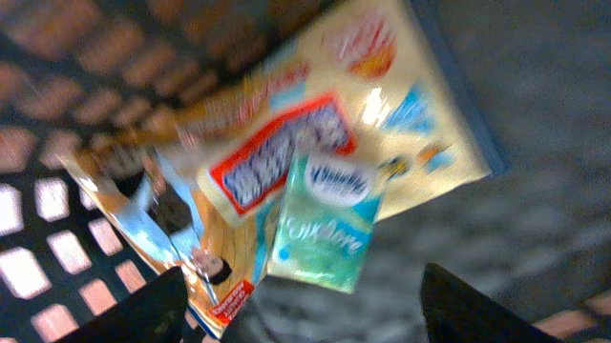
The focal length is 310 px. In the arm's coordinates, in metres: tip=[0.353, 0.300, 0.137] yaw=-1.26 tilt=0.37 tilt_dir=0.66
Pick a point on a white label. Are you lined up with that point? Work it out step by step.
White label: pixel (338, 181)
Going straight down, the gripper lands at: (323, 221)
Gap right in the image ≈ 0.007 m
Gap up in the image ≈ 0.022 m
Image right, in the arm's axes = (cos(yaw), sin(yaw)) = (cos(-1.26), sin(-1.26)) = (0.306, -0.952)
Image up, in the arm's axes = (-sin(yaw), cos(yaw)) = (0.952, 0.306)
Move = gap right * image right + gap up * image up = 0.007 * (0.306, -0.952) + 0.022 * (0.952, 0.306) = (0.023, 0.000) m
Goal = tip + move = (0.353, 0.300) + (0.023, 0.000) = (0.376, 0.300) m
Length of the move = sqrt(0.023^2 + 0.000^2) = 0.023 m
Lined up (within 0.02 m)? 0.023 >= 0.02, so no
